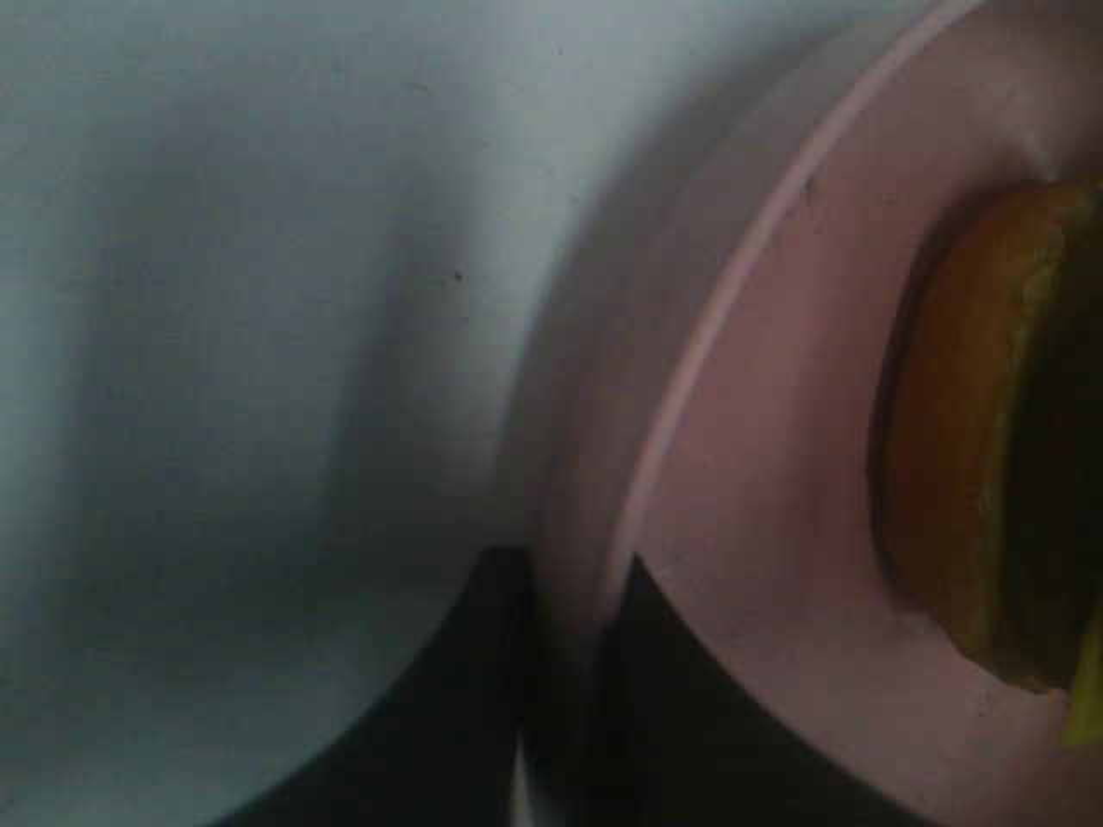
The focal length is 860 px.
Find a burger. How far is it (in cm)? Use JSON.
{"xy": [984, 464], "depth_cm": 13.8}
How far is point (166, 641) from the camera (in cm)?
11.1
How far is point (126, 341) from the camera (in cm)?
10.6
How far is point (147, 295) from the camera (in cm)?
10.7
